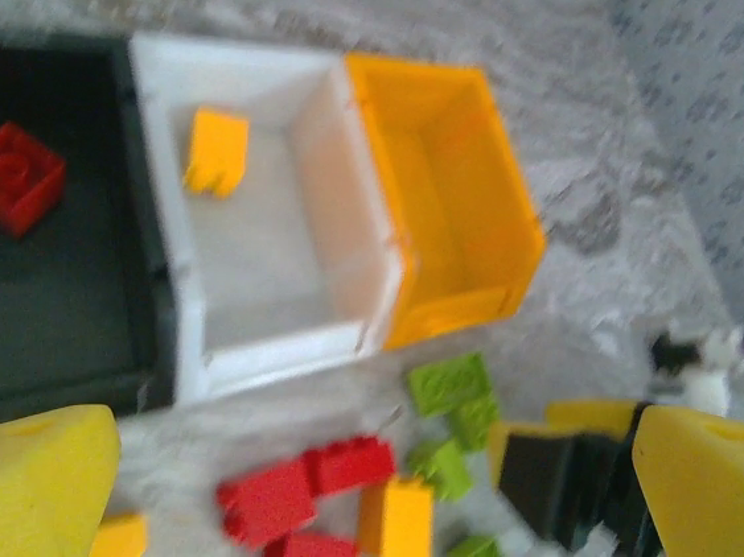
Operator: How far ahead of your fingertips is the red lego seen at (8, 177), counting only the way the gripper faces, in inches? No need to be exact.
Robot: 6 inches.
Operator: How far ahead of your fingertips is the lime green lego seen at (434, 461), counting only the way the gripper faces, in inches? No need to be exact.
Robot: 6 inches.
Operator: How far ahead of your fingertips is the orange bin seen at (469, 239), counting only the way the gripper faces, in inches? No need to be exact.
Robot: 12 inches.
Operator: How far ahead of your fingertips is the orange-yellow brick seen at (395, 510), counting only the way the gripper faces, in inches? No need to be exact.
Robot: 5 inches.
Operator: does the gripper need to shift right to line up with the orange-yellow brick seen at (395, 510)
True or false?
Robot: True.
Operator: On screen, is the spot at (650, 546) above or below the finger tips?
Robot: The spot at (650, 546) appears below the finger tips in the picture.
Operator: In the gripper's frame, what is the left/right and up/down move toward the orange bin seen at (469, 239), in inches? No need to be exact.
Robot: Shift 3 inches right and 4 inches down.
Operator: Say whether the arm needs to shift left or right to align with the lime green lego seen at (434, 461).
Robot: Right.
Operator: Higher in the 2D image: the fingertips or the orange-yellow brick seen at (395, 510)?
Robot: The fingertips are higher in the 2D image.
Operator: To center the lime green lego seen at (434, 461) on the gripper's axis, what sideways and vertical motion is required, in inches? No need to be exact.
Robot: 1 inch to the right, 7 inches down.
